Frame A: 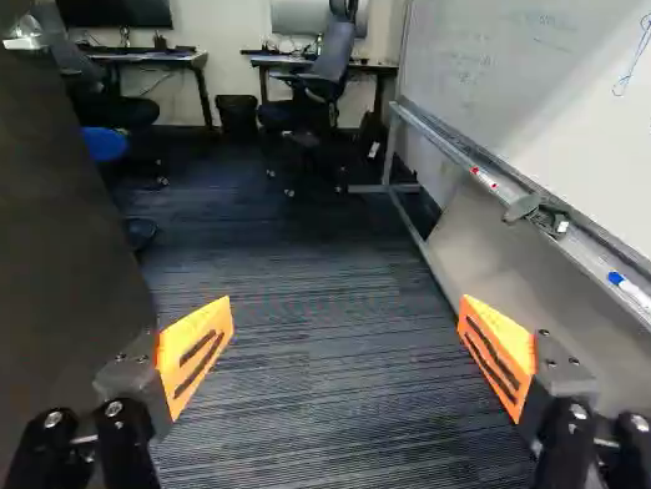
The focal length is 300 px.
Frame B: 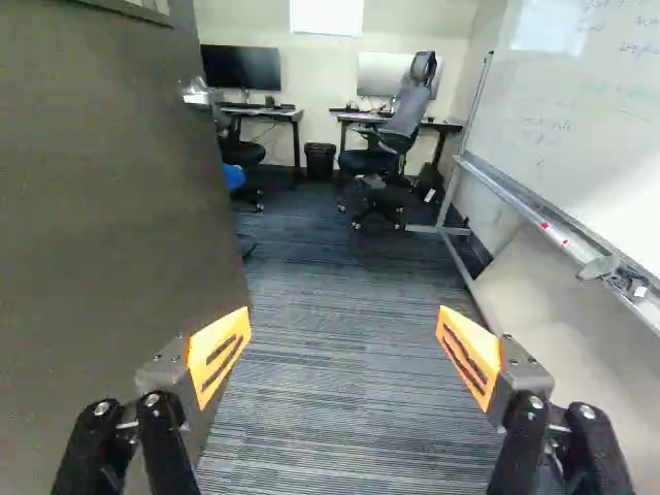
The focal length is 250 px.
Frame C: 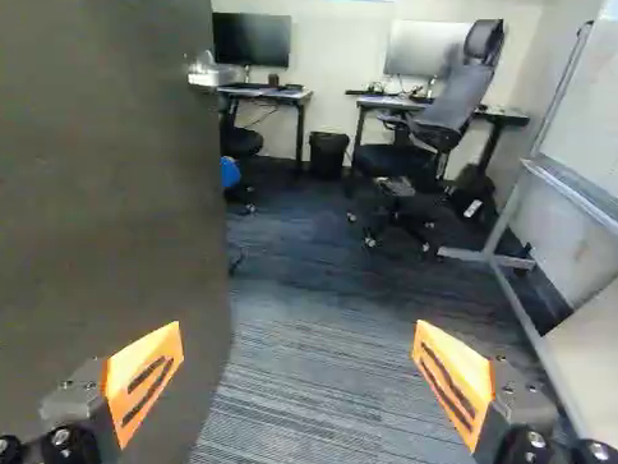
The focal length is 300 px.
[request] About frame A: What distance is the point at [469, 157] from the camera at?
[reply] 104.5 cm.
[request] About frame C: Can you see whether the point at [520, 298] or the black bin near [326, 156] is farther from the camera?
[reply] The black bin near [326, 156] is further away.
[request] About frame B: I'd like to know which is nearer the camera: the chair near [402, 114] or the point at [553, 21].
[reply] the point at [553, 21]
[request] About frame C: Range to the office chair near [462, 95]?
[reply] Around 179.2 cm.
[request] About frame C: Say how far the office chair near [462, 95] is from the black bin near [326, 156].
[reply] Roughly 136.9 cm.
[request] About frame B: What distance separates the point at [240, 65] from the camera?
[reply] I'd estimate 245.3 cm.
